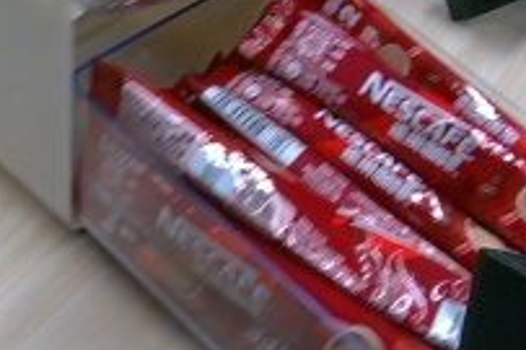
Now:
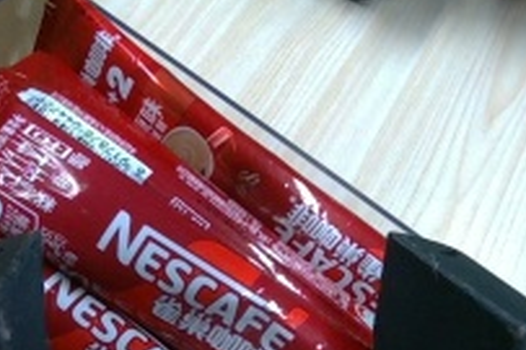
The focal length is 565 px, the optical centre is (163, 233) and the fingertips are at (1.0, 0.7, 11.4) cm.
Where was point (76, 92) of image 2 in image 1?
[326, 16]
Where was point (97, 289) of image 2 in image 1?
[351, 118]
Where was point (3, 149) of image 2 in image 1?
[300, 36]
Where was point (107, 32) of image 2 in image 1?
out of view
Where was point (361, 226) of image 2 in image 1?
[504, 112]
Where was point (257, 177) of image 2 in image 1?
[438, 77]
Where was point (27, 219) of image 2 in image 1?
[316, 75]
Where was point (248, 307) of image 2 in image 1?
[451, 128]
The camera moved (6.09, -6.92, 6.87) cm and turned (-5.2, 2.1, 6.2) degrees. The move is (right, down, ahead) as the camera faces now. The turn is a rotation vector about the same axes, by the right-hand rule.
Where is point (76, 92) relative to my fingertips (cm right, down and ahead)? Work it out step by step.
Same point in image 1: (326, 16)
Lens distortion: small
Corrected for the turn = (326, 16) rotated by (5.2, -2.1, -6.2) degrees = (282, -59)
Disparity in x = 282 - 76 = 206 px
Pixels from centre = 282 - 163 = 119 px
Depth = (focal length * move right - pixels from centre * move ahead) / disparity = (565 * 6.09 - 119 * 6.87) / 206 = (3440.85 - 817.53) / 206 = 2623.32 / 206 = 12.7 cm
Right of the camera = (x - centre x) * depth / focal length = (76 - 163) * 12.7 / 565 = -2.0 cm
Down from the camera = (y - centre y) * depth / focal length = (92 - 233) * 12.7 / 565 = -3.2 cm
From the fingertips = (right, down, depth) - fingertips = (-2.0, -3.2, 12.7) - (1.0, 0.7, 11.4) = (-3.0, -3.9, 1.3) cm
Would closing now pinch that exact spot? no
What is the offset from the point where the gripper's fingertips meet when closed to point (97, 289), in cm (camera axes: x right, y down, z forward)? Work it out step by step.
Same point in image 1: (351, 118)
Lens distortion: small
Corrected for the turn = (351, 118) rotated by (5.2, -2.1, -6.2) degrees = (316, 46)
Disparity in y = 46 - 289 = -243 px
Pixels from centre = 46 - 233 = -187 px
Depth = (focal length * move down - pixels from centre * move ahead) / disparity = (565 * (-6.92) - (-187) * 6.87) / (-243) = (-3909.8 - (-1284.69)) / (-243) = -2625.11 / (-243) = 10.8 cm
Right of the camera = (x - centre x) * depth / focal length = (97 - 163) * 10.8 / 565 = -1.3 cm
Down from the camera = (y - centre y) * depth / focal length = (289 - 233) * 10.8 / 565 = 1.1 cm
From the fingertips = (right, down, depth) - fingertips = (-1.3, 1.1, 10.8) - (1.0, 0.7, 11.4) = (-2.3, 0.4, -0.6) cm
Would closing now pinch that exact spot? maybe
